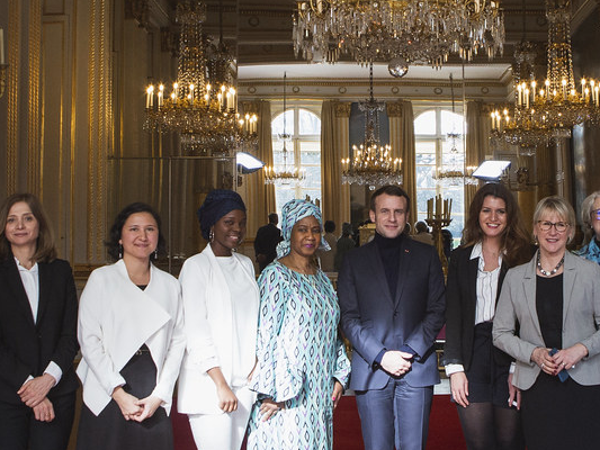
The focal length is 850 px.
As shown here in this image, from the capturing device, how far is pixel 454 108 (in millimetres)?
19620

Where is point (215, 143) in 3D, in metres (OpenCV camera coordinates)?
(-1.00, -0.96, 10.32)

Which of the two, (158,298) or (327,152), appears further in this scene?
(327,152)

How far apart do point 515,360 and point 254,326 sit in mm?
1096

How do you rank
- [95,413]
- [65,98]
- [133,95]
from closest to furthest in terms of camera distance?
[95,413]
[65,98]
[133,95]

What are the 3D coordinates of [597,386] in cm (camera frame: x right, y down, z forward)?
(120, 65, 334)

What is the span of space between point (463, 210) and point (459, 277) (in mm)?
16877

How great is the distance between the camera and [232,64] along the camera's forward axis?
15.1 meters

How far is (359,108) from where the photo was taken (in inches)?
780

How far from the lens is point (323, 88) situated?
1980 centimetres

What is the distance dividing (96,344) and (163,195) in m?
7.65

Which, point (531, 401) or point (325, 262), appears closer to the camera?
point (531, 401)

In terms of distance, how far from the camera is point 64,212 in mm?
9659

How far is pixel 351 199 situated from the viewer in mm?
19463

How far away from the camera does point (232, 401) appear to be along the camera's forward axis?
3395mm

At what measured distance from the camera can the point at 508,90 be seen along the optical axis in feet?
62.0

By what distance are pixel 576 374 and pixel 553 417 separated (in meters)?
0.20

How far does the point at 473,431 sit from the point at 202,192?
29.9 feet

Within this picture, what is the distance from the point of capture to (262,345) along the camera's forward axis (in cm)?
354

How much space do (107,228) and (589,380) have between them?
7.56 m

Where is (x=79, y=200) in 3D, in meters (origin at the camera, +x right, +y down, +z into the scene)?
(-2.48, -0.27, 9.88)

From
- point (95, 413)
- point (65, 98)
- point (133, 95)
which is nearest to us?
point (95, 413)

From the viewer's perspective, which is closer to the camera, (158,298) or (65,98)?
(158,298)
